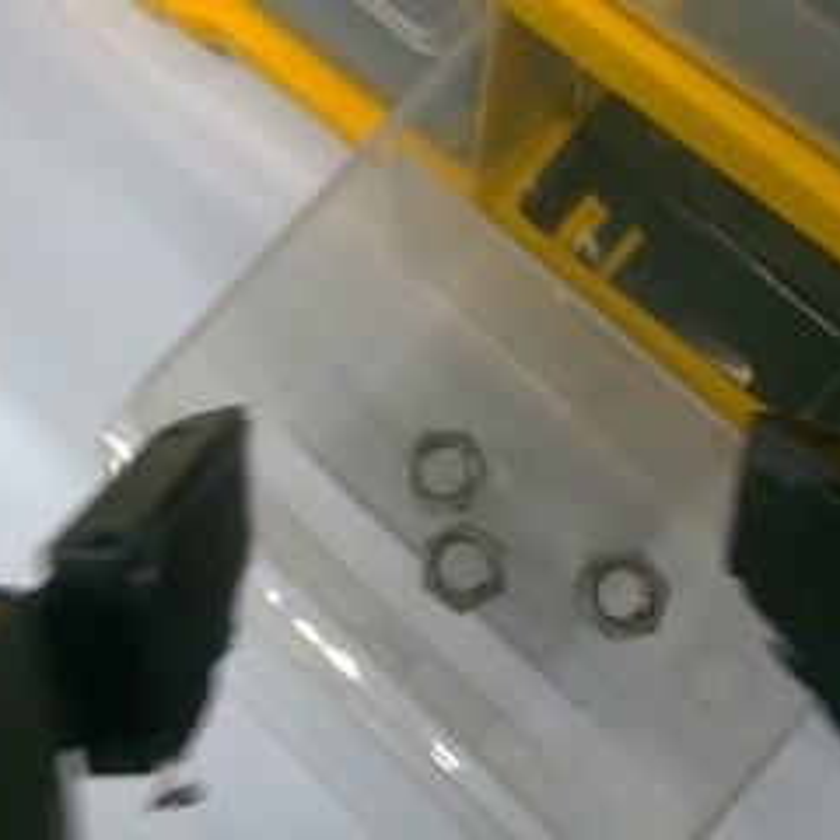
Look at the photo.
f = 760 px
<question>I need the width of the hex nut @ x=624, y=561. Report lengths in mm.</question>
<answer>24 millimetres</answer>
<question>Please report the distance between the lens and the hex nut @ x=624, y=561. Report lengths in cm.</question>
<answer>21.7 centimetres</answer>
